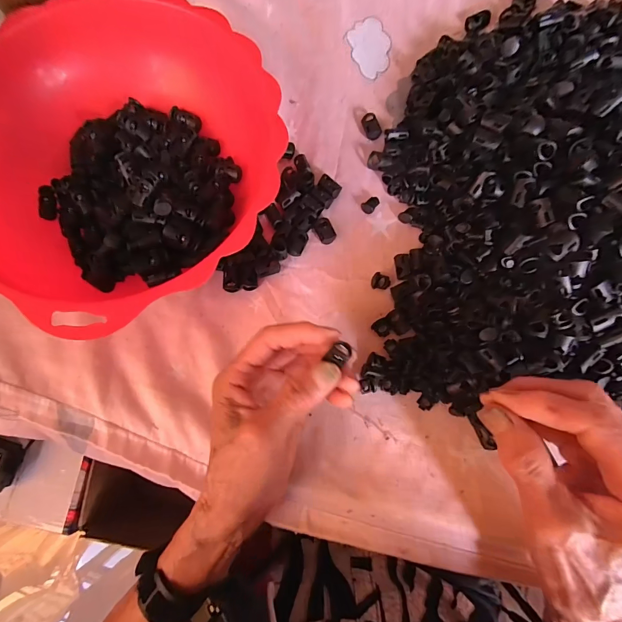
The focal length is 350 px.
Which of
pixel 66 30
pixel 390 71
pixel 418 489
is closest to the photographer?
pixel 418 489

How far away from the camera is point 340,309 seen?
0.289 m

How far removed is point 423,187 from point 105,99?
28.1 centimetres

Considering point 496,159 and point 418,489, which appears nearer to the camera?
point 418,489

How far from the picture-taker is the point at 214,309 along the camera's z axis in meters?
0.288

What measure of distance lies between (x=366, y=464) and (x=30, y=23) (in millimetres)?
411

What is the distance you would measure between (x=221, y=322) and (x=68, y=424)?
0.143 m

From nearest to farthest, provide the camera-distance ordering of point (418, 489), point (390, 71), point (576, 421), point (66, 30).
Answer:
point (576, 421) → point (418, 489) → point (66, 30) → point (390, 71)

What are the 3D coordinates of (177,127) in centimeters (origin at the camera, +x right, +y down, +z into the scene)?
(-11.5, -15.4, 30.7)

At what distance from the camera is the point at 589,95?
29.0 cm

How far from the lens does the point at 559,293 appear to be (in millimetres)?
248

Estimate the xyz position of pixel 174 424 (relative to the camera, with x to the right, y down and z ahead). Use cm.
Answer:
(-10.6, 8.9, 25.8)

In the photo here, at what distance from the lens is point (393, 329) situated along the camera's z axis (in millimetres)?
283

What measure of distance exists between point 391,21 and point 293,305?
11.61 inches

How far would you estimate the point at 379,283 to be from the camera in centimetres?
29.3

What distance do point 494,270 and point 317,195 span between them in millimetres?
147

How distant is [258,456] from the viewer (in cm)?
18.8

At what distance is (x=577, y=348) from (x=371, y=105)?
0.860 ft

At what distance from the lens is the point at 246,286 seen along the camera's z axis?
29.1 cm

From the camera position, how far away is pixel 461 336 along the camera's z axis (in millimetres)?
263

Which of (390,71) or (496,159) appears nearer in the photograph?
(496,159)

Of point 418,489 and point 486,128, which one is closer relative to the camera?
point 418,489

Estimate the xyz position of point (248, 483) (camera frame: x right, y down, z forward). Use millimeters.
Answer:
(-36, 98, 189)
